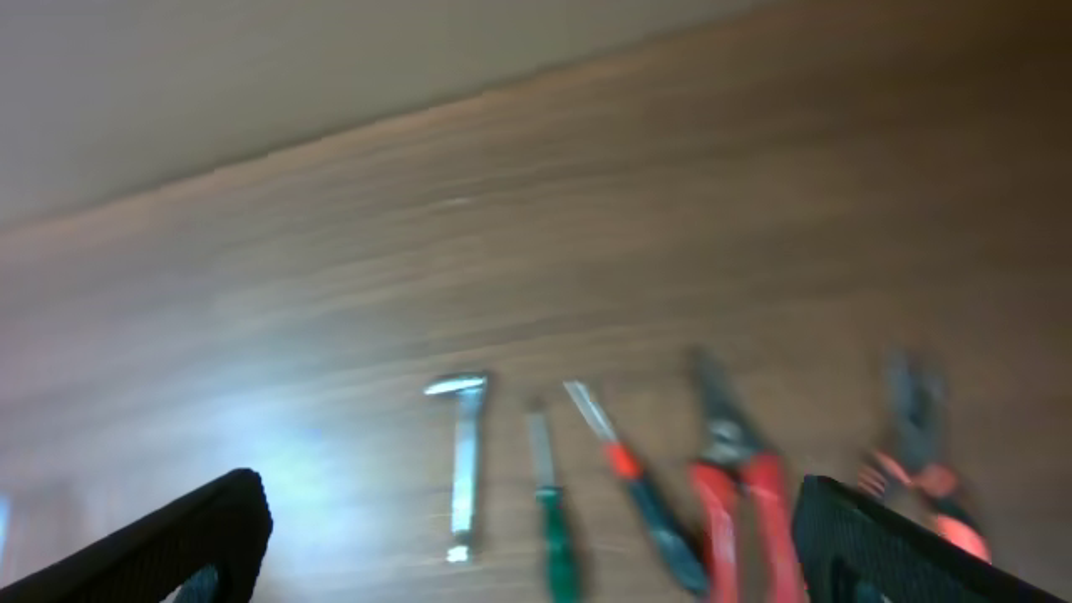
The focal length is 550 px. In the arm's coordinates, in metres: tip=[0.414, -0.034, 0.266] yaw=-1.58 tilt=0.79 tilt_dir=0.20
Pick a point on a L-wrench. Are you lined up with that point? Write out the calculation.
L-wrench: at (464, 469)
Going straight down, the gripper lands at: (619, 493)
Gap right in the image ≈ -0.107 m
Gap up in the image ≈ 0.014 m
Image right, in the arm's axes = (cos(yaw), sin(yaw)) = (cos(-1.58), sin(-1.58)) = (-0.009, -1.000)
Image up, in the arm's axes = (-sin(yaw), cos(yaw)) = (1.000, -0.009)
Move = gap right × image right + gap up × image up = -0.107 × (-0.009, -1.000) + 0.014 × (1.000, -0.009) = (0.015, 0.107) m
New position = tip + move = (0.414, -0.034) + (0.015, 0.107) = (0.429, 0.073) m
Distance to move = √(0.015² + 0.107²) = 0.108 m
Lined up (within 0.02 m)? 0.108 ≥ 0.02, so no
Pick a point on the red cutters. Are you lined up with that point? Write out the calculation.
Red cutters: at (766, 481)
Going straight down, the gripper lands at: (619, 493)
Gap right in the image ≈ 0.088 m
Gap up in the image ≈ 0.008 m
Image right, in the arm's axes = (cos(yaw), sin(yaw)) = (cos(-1.58), sin(-1.58)) = (-0.009, -1.000)
Image up, in the arm's axes = (-sin(yaw), cos(yaw)) = (1.000, -0.009)
Move = gap right × image right + gap up × image up = 0.088 × (-0.009, -1.000) + 0.008 × (1.000, -0.009) = (0.007, -0.088) m
New position = tip + move = (0.414, -0.034) + (0.007, -0.088) = (0.421, -0.122) m
Distance to move = √(0.007² + (-0.088)²) = 0.088 m
Lined up (within 0.02 m)? 0.088 ≥ 0.02, so no
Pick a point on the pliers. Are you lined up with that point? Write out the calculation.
Pliers: at (922, 469)
Going straight down, the gripper lands at: (619, 493)
Gap right in the image ≈ 0.179 m
Gap up in the image ≈ 0.015 m
Image right, in the arm's axes = (cos(yaw), sin(yaw)) = (cos(-1.58), sin(-1.58)) = (-0.009, -1.000)
Image up, in the arm's axes = (-sin(yaw), cos(yaw)) = (1.000, -0.009)
Move = gap right × image right + gap up × image up = 0.179 × (-0.009, -1.000) + 0.015 × (1.000, -0.009) = (0.013, -0.179) m
New position = tip + move = (0.414, -0.034) + (0.013, -0.179) = (0.427, -0.213) m
Distance to move = √(0.013² + (-0.179)²) = 0.179 m
Lined up (within 0.02 m)? 0.179 ≥ 0.02, so no
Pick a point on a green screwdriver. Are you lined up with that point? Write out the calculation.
Green screwdriver: at (550, 501)
Going straight down, the gripper lands at: (619, 493)
Gap right in the image ≈ -0.044 m
Gap up in the image ≈ -0.005 m
Image right, in the arm's axes = (cos(yaw), sin(yaw)) = (cos(-1.58), sin(-1.58)) = (-0.009, -1.000)
Image up, in the arm's axes = (-sin(yaw), cos(yaw)) = (1.000, -0.009)
Move = gap right × image right + gap up × image up = -0.044 × (-0.009, -1.000) + (-0.005) × (1.000, -0.009) = (-0.005, 0.044) m
New position = tip + move = (0.414, -0.034) + (-0.005, 0.044) = (0.409, 0.010) m
Distance to move = √((-0.005)² + 0.044²) = 0.044 m
Lined up (within 0.02 m)? 0.044 ≥ 0.02, so no
